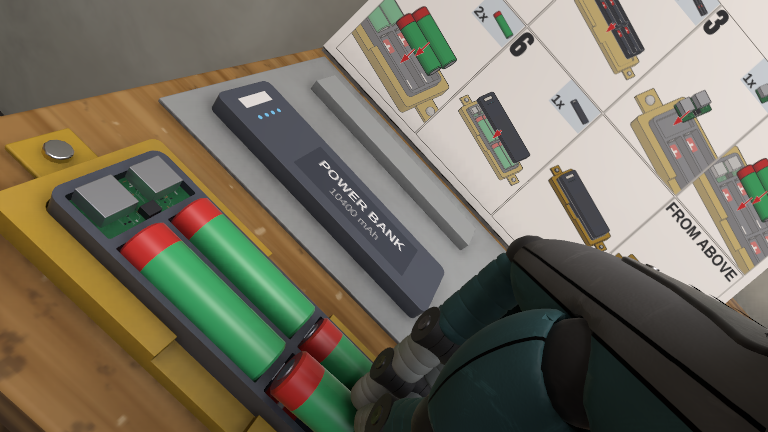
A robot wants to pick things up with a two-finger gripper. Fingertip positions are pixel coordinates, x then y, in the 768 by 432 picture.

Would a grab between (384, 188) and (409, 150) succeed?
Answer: Yes

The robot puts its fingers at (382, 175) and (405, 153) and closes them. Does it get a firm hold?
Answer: Yes

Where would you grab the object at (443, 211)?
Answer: [[371, 172], [408, 150]]

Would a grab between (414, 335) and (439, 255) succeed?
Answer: No

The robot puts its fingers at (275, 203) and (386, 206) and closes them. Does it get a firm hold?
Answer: Yes

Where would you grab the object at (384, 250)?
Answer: [[281, 215], [367, 180]]

